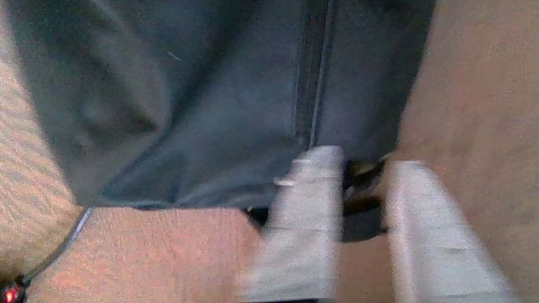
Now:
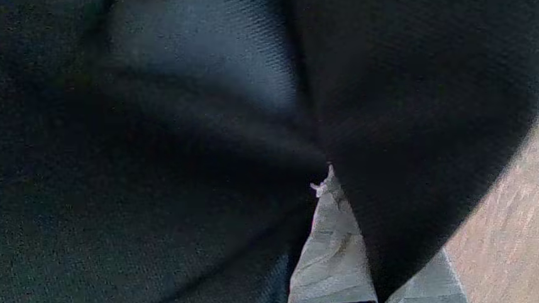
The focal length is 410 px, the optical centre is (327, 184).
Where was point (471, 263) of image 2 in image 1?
out of view
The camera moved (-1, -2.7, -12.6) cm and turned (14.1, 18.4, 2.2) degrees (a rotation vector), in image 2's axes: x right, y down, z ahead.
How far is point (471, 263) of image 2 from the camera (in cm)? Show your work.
In image 1: out of view, so can't triangulate
Depth by eye ≈ 84.3 cm
